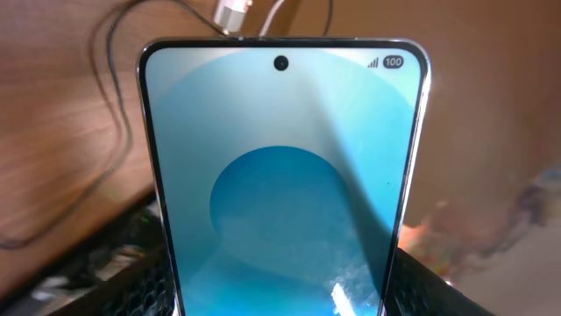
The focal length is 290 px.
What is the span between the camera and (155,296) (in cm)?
8.1

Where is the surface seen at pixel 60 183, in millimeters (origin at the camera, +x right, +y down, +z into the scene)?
(-247, 27, 315)

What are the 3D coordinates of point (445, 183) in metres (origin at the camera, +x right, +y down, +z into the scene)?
(0.494, 0.075, 0.848)

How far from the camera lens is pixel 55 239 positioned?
358 millimetres

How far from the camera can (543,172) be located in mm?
764

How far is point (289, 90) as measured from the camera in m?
0.07

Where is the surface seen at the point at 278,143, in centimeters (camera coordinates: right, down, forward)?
(-0.1, -0.4, 7.5)

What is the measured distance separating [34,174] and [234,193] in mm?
303

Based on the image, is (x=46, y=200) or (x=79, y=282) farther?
(x=79, y=282)

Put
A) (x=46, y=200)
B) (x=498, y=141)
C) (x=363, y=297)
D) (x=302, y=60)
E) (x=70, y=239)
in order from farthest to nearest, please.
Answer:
(x=498, y=141) → (x=70, y=239) → (x=46, y=200) → (x=363, y=297) → (x=302, y=60)

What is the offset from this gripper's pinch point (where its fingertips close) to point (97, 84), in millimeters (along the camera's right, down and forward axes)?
(-188, -110, 195)

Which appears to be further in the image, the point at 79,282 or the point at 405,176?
the point at 79,282

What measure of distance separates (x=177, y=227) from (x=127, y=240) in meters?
0.46

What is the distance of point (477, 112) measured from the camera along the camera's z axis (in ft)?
2.46

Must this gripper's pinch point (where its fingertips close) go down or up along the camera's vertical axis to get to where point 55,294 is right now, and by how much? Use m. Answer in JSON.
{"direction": "down", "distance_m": 0.152}

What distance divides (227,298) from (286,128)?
5.9 cm

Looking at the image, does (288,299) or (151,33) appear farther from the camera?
(151,33)

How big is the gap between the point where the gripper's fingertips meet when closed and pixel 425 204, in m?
0.92

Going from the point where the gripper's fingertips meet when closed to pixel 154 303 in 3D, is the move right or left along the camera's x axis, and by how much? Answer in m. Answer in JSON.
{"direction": "left", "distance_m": 0.035}

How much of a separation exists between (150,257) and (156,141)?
3.3 cm

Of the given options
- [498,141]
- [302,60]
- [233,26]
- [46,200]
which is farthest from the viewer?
[498,141]

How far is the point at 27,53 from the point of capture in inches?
8.43

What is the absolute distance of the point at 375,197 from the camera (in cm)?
8.0

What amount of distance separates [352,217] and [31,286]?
458 mm

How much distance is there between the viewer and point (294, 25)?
791 mm

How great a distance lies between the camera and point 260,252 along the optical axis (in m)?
0.09
